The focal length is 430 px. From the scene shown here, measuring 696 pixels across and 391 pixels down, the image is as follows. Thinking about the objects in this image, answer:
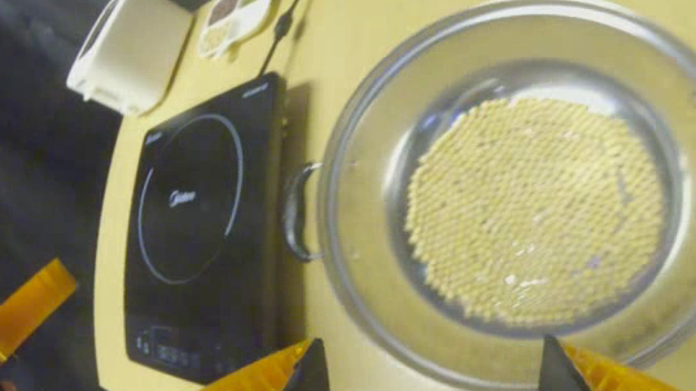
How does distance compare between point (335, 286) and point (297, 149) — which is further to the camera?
point (297, 149)

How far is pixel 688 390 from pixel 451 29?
350 mm

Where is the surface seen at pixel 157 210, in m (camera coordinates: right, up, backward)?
(-0.239, -0.022, -0.478)

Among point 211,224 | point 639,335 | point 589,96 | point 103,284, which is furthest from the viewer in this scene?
point 103,284

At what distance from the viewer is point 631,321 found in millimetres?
205

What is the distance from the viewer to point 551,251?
10.31 inches

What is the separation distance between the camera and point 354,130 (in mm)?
315

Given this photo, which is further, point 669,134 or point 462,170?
point 462,170

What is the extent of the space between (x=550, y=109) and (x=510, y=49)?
0.203 feet

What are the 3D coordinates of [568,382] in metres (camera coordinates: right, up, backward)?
(0.065, -0.068, -0.104)

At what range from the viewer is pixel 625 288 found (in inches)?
8.75

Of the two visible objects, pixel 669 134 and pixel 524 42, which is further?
pixel 524 42

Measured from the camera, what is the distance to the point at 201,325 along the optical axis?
0.385 metres

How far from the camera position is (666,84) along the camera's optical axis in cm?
19.6

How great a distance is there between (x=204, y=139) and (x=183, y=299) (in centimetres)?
20.2

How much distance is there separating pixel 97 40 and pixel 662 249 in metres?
0.830

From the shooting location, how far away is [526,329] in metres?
0.256

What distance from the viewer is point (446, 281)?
11.97 inches

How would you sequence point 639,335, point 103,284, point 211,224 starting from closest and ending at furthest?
point 639,335, point 211,224, point 103,284

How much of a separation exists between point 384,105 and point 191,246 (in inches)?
10.37

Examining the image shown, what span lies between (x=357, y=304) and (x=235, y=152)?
23.3 cm

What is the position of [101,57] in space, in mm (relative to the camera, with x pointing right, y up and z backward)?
(-437, 254, -584)

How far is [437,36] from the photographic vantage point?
0.292 meters
